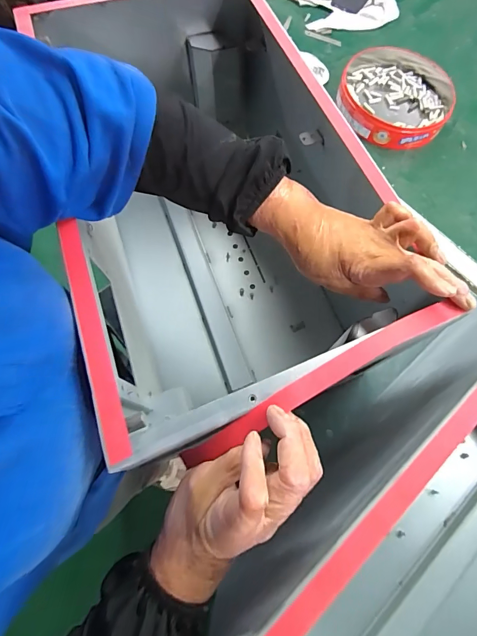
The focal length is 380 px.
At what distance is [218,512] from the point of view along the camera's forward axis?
0.859 ft

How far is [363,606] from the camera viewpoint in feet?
1.75

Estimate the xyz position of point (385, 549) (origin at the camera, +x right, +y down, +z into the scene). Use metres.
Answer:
(0.196, 0.286, 0.548)

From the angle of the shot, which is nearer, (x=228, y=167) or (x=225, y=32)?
(x=228, y=167)

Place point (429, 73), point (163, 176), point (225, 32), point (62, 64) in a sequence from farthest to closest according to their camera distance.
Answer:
point (429, 73)
point (225, 32)
point (163, 176)
point (62, 64)

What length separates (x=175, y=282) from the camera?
65.9cm

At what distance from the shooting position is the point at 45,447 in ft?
0.93

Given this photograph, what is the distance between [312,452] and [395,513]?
67mm

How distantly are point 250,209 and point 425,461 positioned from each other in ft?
0.76

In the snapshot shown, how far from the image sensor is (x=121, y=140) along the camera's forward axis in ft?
0.93

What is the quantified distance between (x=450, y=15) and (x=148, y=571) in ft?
4.21

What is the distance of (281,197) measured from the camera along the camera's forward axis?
1.039 ft

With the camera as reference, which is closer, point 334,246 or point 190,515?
point 190,515

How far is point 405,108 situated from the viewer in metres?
0.75

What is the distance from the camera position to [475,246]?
657 mm

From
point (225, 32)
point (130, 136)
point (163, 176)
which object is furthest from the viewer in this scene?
point (225, 32)

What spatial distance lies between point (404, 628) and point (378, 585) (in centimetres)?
4.4

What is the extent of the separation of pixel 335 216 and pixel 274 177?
69mm

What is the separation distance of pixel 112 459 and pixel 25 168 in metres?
0.20

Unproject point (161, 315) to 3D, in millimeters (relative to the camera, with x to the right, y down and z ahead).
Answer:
(-123, -18, 645)

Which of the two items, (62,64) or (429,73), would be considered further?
(429,73)

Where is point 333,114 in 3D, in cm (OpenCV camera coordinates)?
(10.4, -22.4, 36.7)

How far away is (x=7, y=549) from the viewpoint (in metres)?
0.27
